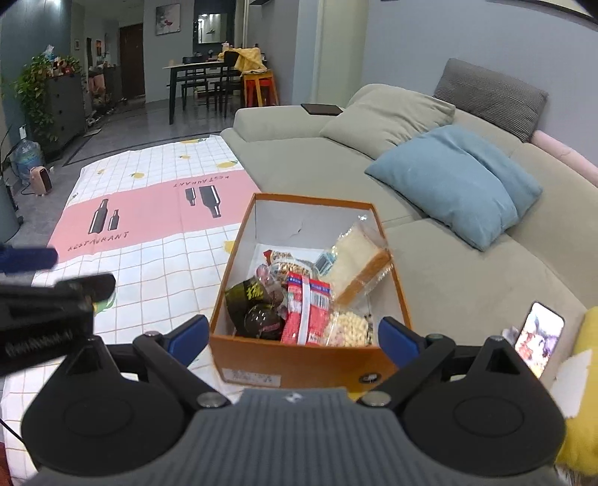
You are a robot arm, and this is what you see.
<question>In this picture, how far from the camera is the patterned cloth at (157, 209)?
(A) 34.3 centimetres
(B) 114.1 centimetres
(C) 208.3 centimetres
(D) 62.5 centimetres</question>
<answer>(D) 62.5 centimetres</answer>
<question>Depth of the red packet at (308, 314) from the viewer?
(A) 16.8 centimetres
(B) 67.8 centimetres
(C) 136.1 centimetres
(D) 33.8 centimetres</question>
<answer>(D) 33.8 centimetres</answer>
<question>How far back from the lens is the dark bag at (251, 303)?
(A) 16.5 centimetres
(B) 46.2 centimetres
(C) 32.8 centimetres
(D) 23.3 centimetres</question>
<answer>(C) 32.8 centimetres</answer>
